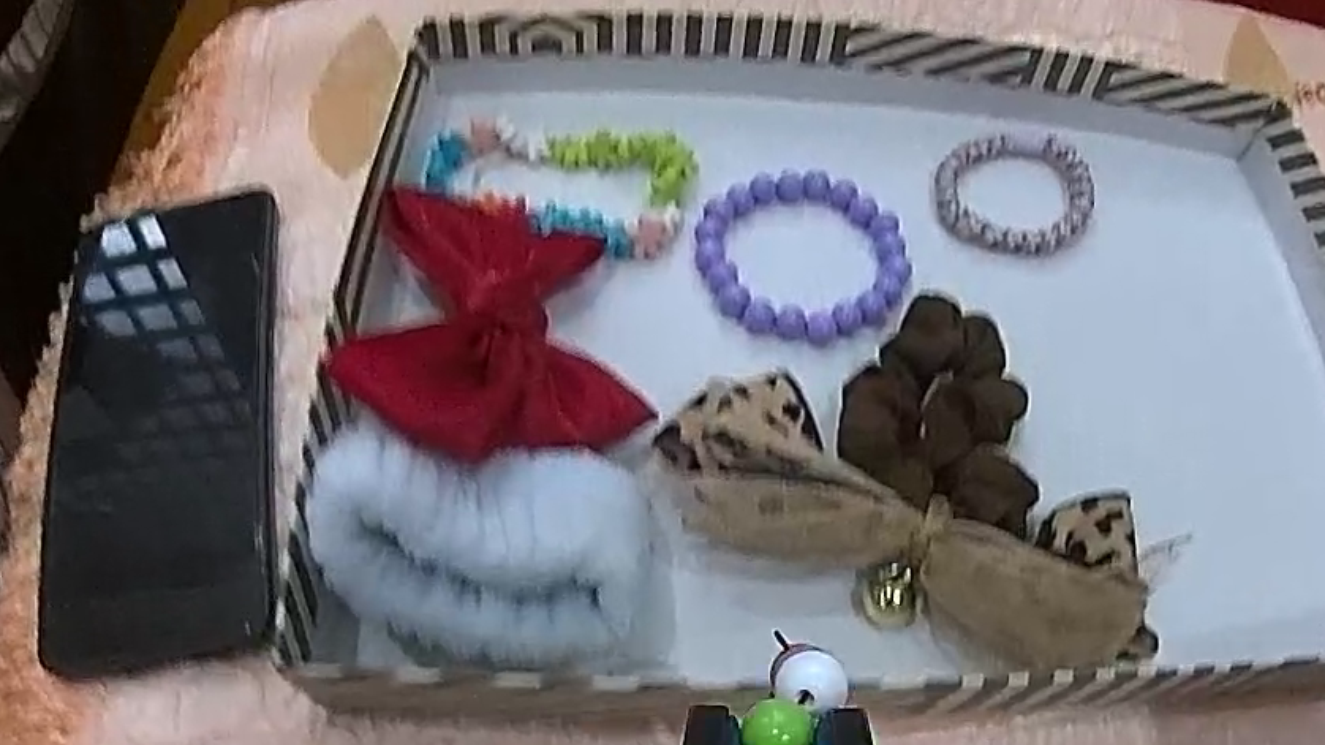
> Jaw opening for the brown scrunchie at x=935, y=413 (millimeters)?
I'd put it at 47 millimeters.
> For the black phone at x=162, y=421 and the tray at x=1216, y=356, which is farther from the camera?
I think the tray.
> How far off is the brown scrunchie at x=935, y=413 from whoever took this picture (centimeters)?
Roughly 25.4 centimeters from the viewpoint.
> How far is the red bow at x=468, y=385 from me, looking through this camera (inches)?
Estimated at 8.7 inches.
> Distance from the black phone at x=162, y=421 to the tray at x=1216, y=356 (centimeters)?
33.4 centimeters or so.
